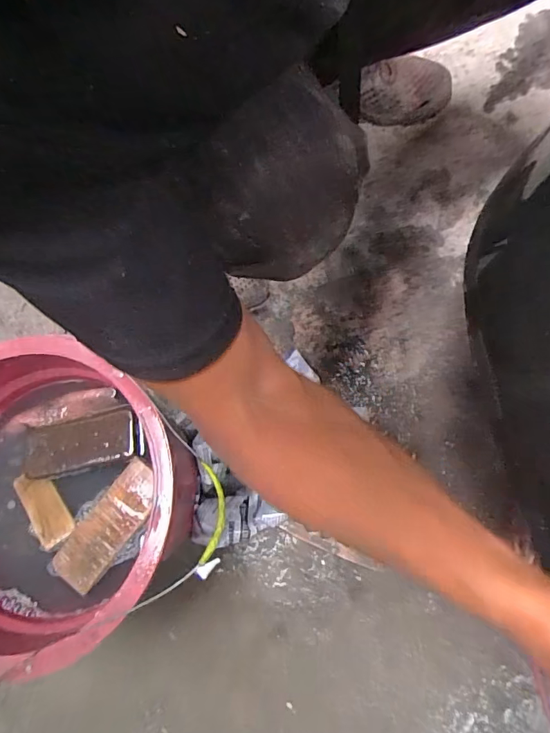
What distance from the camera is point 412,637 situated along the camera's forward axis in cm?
49.9

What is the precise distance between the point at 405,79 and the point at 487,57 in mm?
165

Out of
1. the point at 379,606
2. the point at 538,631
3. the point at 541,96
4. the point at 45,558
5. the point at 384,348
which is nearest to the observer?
the point at 538,631

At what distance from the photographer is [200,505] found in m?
0.525

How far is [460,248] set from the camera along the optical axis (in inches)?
23.92

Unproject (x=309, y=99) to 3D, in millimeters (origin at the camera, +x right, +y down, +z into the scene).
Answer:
(21, -164, 276)

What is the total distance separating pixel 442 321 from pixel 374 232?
16.4 centimetres

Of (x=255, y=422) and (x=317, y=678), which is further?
(x=317, y=678)

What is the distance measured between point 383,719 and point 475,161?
0.710 meters

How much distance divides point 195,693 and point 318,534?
9.41 inches

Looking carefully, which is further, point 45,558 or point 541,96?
point 541,96

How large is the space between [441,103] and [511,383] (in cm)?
49.5

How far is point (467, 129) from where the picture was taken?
0.648 meters

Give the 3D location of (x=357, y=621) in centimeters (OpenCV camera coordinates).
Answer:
(9.6, 29.6, 51.2)

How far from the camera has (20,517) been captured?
1.529 feet

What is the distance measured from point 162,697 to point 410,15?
0.771 meters

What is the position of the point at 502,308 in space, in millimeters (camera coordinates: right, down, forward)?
(182, -46, 356)

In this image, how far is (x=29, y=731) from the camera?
54.8 cm

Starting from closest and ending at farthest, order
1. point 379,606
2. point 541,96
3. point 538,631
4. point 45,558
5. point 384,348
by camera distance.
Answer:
point 538,631 < point 45,558 < point 379,606 < point 384,348 < point 541,96

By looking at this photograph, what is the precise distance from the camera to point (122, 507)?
43.1 centimetres

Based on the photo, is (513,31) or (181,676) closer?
(181,676)

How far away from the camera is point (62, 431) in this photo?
469 millimetres

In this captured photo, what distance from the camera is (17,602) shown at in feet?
1.436
